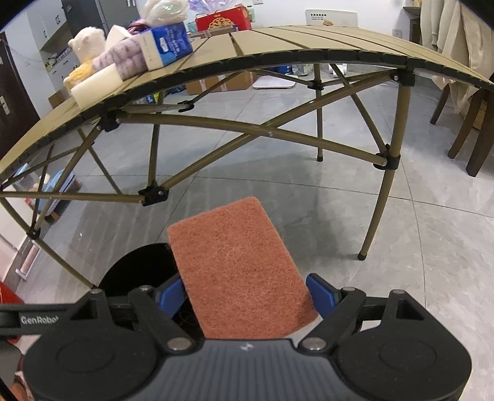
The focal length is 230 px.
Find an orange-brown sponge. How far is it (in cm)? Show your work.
Pixel: (246, 288)
Edge pixels: (188, 295), (290, 256)
Span in the image = √((290 - 188)² + (295 - 256)²) = 109 px
Actual span ≈ 6.3 cm
Depth = focal length · actual span / span in the image = 230 · 6.3 / 109 = 13.3 cm
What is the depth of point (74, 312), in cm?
6.4
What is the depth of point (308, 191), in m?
0.74
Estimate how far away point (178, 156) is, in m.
1.02
